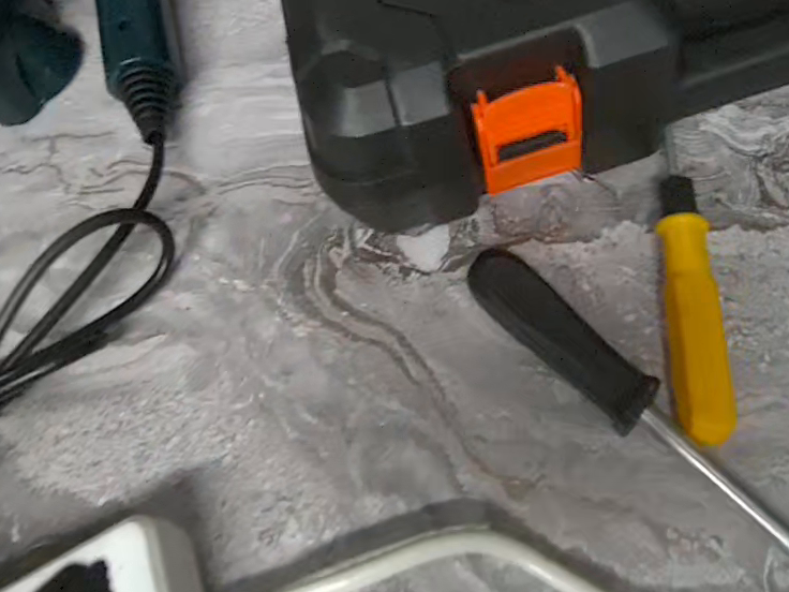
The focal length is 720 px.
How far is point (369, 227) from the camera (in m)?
0.275
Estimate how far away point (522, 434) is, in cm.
24.5
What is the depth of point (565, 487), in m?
0.235
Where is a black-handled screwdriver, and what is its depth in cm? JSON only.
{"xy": [564, 337], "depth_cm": 24.2}
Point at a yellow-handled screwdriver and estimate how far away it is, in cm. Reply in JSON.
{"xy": [690, 331], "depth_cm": 23.9}
